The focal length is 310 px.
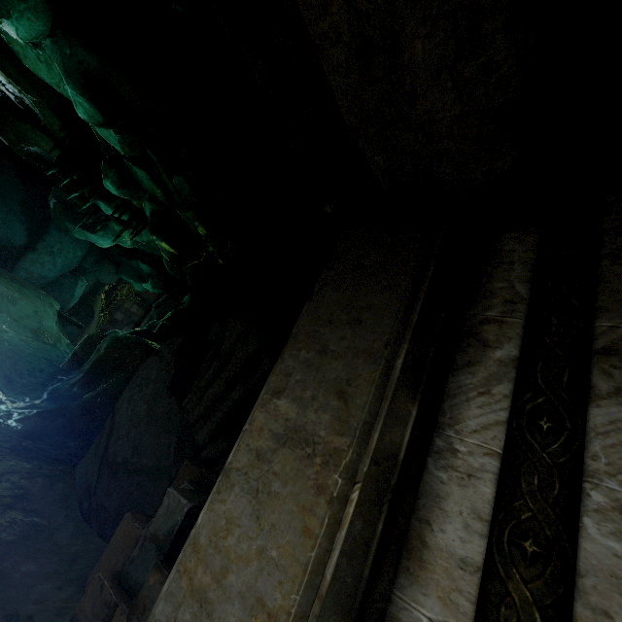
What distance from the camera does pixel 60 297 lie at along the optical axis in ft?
72.7

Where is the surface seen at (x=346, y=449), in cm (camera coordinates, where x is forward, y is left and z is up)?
(105, -12, -47)

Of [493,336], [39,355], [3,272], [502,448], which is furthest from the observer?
[3,272]

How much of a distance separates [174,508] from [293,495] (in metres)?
1.87

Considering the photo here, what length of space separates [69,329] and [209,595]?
25.8 meters

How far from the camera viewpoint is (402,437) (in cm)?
112

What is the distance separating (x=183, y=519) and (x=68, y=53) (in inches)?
422

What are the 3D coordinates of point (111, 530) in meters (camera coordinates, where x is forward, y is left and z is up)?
(3.59, 2.31, -2.53)

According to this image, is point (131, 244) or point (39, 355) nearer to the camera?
point (39, 355)

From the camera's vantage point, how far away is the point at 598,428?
874mm

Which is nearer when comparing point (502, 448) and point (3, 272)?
point (502, 448)

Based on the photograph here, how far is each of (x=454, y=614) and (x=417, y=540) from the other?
0.55 ft

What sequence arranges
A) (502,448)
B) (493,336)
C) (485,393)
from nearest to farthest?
(502,448) → (485,393) → (493,336)

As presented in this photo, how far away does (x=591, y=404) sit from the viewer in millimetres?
914

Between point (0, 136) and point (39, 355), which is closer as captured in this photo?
point (39, 355)

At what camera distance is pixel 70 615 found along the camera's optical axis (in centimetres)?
258

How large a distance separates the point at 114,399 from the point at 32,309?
46.9ft

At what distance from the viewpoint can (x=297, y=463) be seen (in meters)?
1.11

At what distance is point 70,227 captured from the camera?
60.2 ft

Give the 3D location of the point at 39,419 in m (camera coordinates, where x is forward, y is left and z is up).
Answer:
(7.38, 6.45, -2.57)

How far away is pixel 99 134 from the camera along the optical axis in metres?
12.4

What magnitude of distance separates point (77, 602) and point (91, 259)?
2698cm

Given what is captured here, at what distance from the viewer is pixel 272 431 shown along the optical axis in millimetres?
1232
